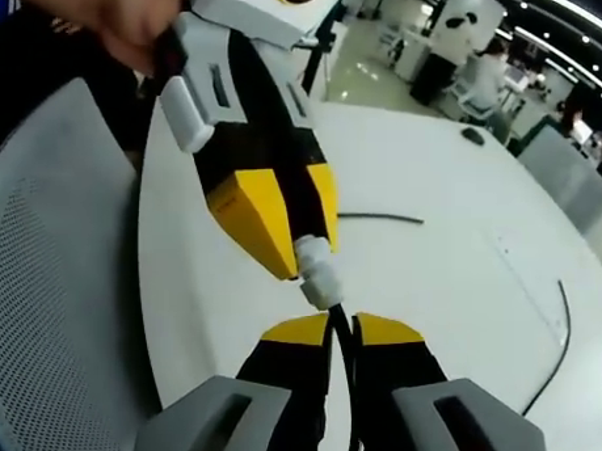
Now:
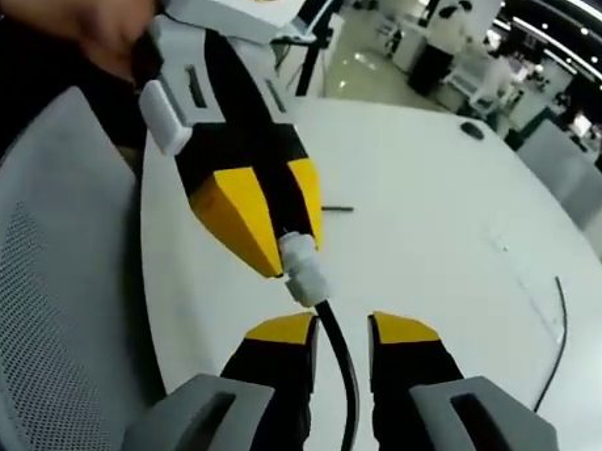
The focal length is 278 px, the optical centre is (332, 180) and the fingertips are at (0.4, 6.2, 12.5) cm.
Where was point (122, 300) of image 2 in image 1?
[117, 299]
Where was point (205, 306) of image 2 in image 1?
[206, 306]
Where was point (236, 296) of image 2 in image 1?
[240, 297]
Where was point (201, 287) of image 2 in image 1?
[202, 286]
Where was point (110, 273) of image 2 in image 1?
[106, 271]
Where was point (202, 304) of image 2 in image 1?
[203, 304]
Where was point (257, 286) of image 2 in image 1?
[267, 288]
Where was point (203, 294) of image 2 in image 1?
[205, 293]
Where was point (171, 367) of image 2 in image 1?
[165, 369]
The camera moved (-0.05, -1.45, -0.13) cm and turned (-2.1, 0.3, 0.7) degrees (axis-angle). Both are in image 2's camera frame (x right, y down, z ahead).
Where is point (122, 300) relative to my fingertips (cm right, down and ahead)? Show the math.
In image 1: (117, 299)
Lens distortion: too large to triangulate
Depth ≈ 21.3 cm
Right of the camera ≈ -22.4 cm
Down from the camera ≈ 12.9 cm
From the fingertips = (right, down, depth) − fingertips = (-22.4, 12.9, 21.3) − (0.4, 6.2, 12.5) = (-22.8, 6.7, 8.8) cm
Would the fingertips close on that exact spot? no
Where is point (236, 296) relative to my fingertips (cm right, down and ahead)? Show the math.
In image 1: (240, 297)
Lens distortion: too large to triangulate
Depth ≈ 26.8 cm
Right of the camera ≈ -10.3 cm
Down from the camera ≈ 12.6 cm
From the fingertips = (right, down, depth) − fingertips = (-10.3, 12.6, 26.8) − (0.4, 6.2, 12.5) = (-10.7, 6.4, 14.3) cm
Would the fingertips close on that exact spot? no
